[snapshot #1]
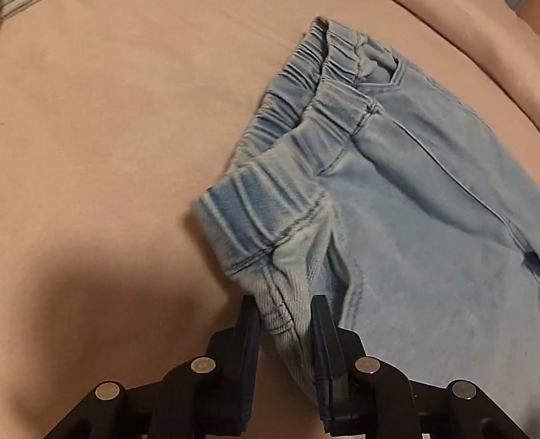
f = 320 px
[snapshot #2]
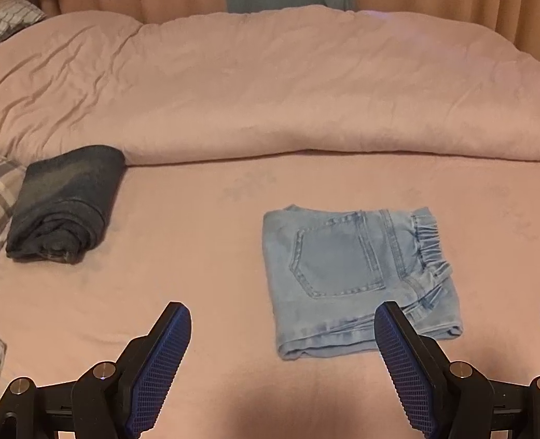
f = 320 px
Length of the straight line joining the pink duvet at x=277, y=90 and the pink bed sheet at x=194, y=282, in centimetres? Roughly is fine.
34
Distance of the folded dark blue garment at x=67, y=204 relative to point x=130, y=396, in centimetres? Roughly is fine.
39
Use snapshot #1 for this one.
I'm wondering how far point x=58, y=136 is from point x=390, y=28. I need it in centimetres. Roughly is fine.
36
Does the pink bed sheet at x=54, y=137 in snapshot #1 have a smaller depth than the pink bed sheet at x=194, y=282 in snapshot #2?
Yes.
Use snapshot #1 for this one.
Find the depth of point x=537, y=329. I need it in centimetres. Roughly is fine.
19
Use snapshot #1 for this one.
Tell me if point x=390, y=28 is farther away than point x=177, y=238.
Yes.
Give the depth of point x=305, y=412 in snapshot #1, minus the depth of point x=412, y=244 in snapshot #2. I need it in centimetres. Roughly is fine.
-21
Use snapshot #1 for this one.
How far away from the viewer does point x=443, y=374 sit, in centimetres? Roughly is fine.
15
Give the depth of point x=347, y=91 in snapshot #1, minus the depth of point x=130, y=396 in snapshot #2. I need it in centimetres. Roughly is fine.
11
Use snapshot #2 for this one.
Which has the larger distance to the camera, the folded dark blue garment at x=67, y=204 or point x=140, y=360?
folded dark blue garment at x=67, y=204
